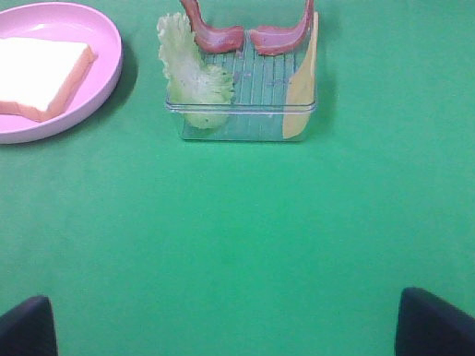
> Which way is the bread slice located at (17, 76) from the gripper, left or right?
left
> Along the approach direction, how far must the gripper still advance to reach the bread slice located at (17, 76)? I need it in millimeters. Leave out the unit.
383
